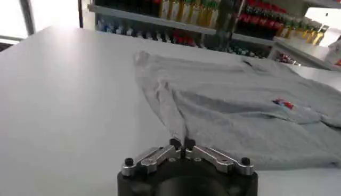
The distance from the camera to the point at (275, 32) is 49.4 in.
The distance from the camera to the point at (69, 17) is 67.1 in.
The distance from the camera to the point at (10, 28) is 67.2 in.
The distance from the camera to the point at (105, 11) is 44.0 in.
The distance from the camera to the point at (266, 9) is 48.8 in.
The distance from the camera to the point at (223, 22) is 48.4 in.
